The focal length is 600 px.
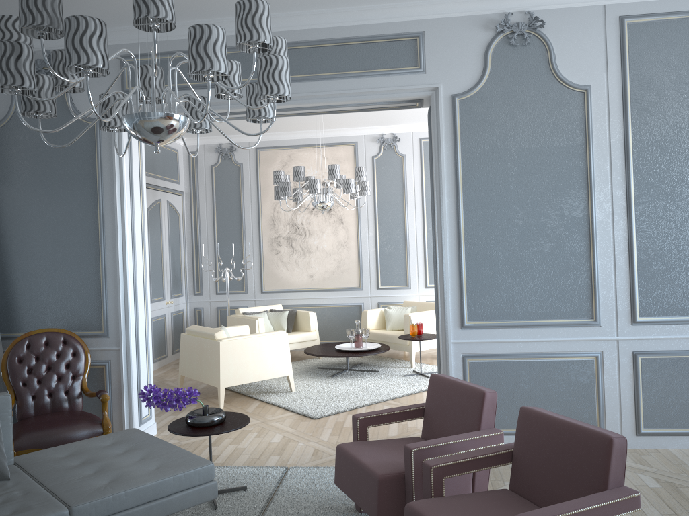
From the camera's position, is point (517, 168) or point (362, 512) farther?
point (517, 168)

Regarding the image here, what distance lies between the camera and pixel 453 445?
95.0 inches

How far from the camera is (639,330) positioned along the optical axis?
11.6 feet

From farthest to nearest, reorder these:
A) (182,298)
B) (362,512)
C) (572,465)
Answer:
(182,298)
(362,512)
(572,465)

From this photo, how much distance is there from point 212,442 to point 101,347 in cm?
97

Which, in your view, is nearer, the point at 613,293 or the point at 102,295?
the point at 613,293

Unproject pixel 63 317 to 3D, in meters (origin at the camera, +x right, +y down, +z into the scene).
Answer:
(-1.86, 0.46, 3.96)

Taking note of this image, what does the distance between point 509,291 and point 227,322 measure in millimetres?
4049

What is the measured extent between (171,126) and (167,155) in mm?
5389

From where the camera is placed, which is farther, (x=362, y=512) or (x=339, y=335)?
(x=339, y=335)

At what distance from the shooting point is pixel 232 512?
2.86m

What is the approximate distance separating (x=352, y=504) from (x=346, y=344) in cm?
334

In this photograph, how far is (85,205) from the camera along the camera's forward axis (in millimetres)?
3943

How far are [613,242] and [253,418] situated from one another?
2.82m

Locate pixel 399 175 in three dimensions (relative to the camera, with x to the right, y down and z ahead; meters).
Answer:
(0.67, -0.89, 7.33)

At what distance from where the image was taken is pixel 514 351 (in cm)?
363

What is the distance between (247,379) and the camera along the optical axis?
5004mm

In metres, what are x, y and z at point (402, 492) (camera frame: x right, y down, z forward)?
(0.23, 0.98, 2.38)

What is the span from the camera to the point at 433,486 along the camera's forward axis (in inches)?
84.7

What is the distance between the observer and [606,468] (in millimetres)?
1892

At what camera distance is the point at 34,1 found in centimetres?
168

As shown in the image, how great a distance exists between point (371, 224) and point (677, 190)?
4185 mm

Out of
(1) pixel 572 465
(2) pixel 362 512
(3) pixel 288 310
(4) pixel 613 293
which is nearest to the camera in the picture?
(1) pixel 572 465
